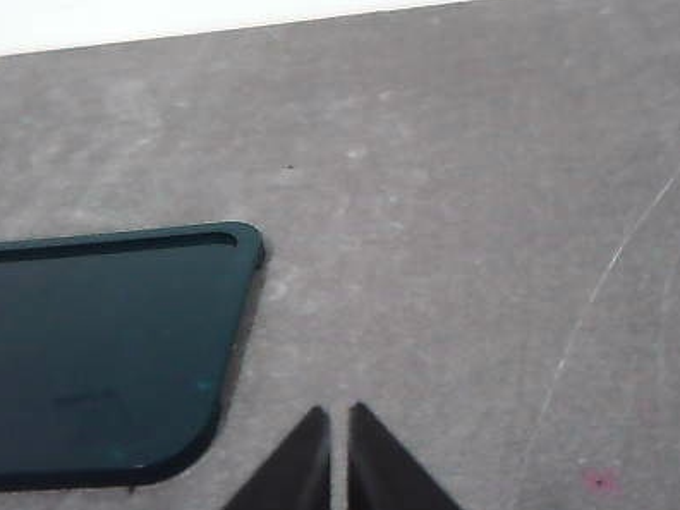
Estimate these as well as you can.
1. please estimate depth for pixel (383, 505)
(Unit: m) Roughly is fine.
0.09
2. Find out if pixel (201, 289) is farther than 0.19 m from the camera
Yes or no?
Yes.
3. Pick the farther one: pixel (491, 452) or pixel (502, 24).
pixel (502, 24)
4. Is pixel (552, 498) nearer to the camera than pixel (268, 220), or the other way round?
pixel (552, 498)
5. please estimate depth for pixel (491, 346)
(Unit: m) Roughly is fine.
0.31
